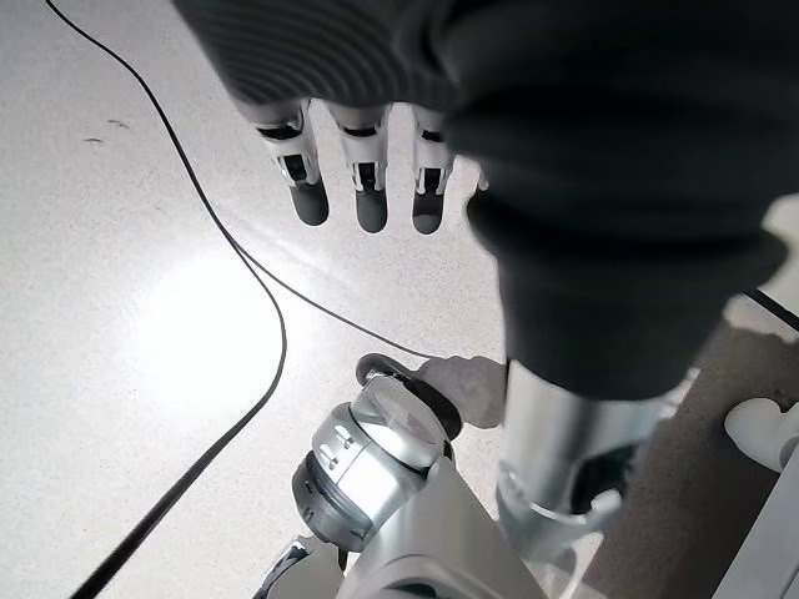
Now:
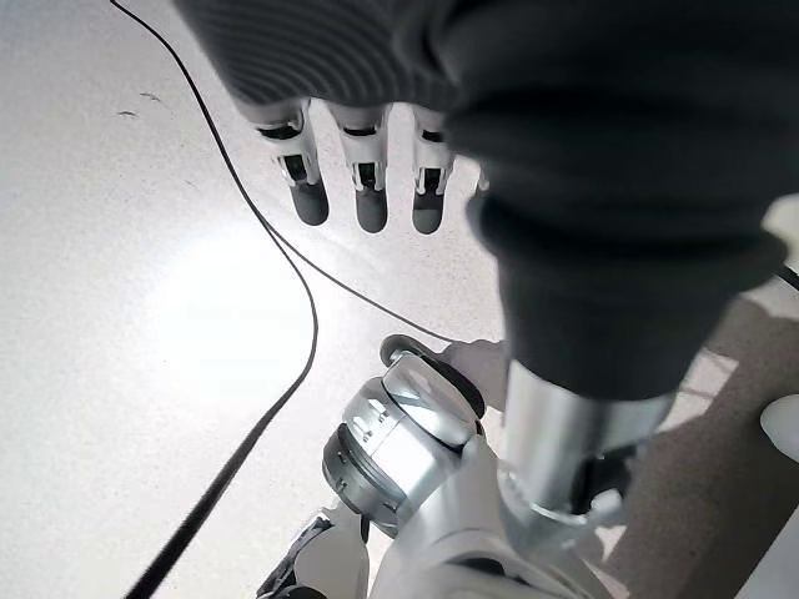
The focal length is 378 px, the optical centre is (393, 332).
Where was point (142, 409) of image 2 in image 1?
[111, 440]
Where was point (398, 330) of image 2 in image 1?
[374, 348]
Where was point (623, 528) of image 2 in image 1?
[601, 538]
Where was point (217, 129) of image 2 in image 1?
[187, 155]
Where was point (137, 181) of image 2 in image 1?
[105, 208]
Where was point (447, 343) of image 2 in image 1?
[424, 360]
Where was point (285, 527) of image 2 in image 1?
[263, 556]
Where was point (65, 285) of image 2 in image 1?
[29, 314]
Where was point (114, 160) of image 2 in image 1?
[80, 187]
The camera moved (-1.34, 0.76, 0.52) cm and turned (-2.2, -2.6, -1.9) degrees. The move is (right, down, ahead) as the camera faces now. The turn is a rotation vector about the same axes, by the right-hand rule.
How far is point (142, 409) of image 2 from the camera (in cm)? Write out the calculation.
Match in image 1: (111, 440)
Lens distortion: small
Corrected for the turn = (111, 440) rotated by (2.2, 2.6, 1.9) degrees = (136, 413)
Parallax in x = 136 - 142 = -6 px, too small to triangulate
Depth by eye ≈ 65.1 cm
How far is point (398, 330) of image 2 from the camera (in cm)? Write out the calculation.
Match in image 1: (374, 348)
Lens distortion: small
Corrected for the turn = (374, 348) rotated by (2.2, 2.6, 1.9) degrees = (391, 333)
Parallax in x = 391 - 398 = -7 px, too small to triangulate
Depth by eye ≈ 61.9 cm
